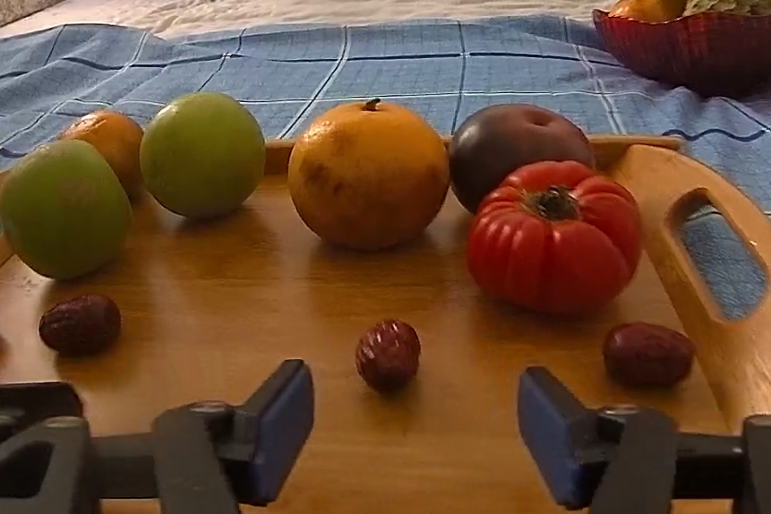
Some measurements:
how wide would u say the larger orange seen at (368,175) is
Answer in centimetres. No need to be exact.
Roughly 6 centimetres.

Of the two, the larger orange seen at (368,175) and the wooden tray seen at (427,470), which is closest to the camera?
The wooden tray.

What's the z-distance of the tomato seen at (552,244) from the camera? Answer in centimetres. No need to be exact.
Roughly 21 centimetres.

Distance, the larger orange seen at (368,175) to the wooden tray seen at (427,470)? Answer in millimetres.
Roughly 117 millimetres.

